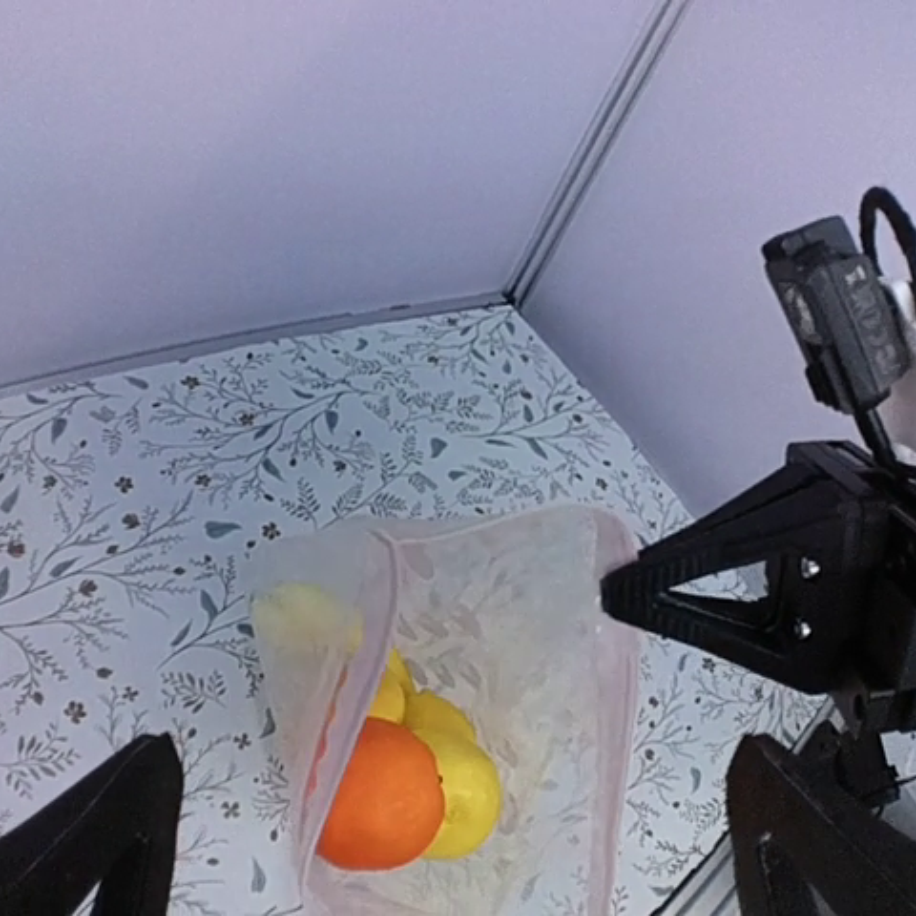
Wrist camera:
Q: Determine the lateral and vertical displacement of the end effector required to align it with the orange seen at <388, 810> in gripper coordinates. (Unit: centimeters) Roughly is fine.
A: left 3 / down 16
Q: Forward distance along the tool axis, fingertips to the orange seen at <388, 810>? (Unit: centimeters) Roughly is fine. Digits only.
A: 10
